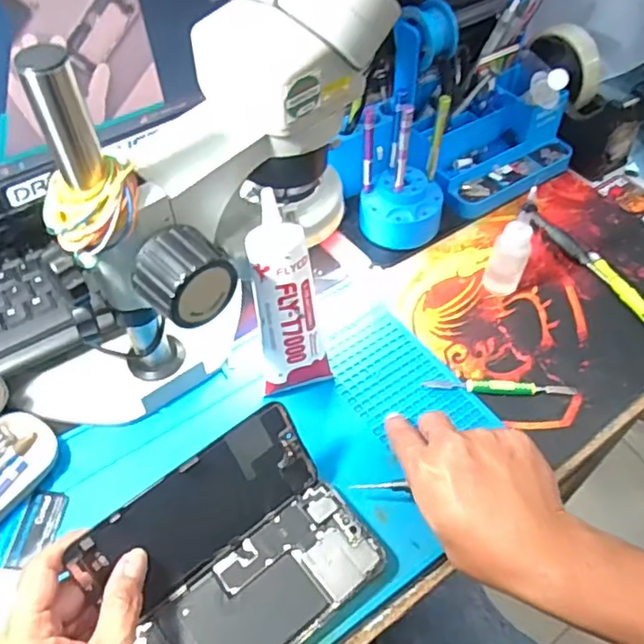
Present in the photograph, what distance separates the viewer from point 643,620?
0.312 m

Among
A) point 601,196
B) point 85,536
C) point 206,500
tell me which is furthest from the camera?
point 601,196

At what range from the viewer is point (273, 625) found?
0.379 m

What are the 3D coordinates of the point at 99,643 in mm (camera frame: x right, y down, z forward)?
(-119, 172, 326)

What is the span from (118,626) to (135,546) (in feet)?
0.151

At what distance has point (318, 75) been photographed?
14.18 inches

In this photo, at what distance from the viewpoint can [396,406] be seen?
0.481 metres

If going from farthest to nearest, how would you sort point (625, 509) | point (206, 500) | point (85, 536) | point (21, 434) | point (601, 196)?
point (625, 509) > point (601, 196) > point (21, 434) > point (206, 500) > point (85, 536)

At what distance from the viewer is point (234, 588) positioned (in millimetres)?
392

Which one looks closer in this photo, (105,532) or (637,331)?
(105,532)

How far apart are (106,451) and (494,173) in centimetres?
44.1

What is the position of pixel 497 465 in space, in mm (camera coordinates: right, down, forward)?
(104, 85, 362)

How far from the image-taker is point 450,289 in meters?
0.557

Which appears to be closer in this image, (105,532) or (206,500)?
(105,532)

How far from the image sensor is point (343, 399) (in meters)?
0.485

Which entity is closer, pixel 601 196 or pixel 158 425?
pixel 158 425

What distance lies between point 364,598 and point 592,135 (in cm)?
49.2

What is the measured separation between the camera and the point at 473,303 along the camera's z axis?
0.545 metres

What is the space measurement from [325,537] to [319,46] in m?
0.308

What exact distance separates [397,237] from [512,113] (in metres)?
0.187

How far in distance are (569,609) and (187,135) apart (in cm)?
35.3

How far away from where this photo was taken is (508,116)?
0.620 metres

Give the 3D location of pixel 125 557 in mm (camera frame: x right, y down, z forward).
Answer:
(-116, 139, 362)
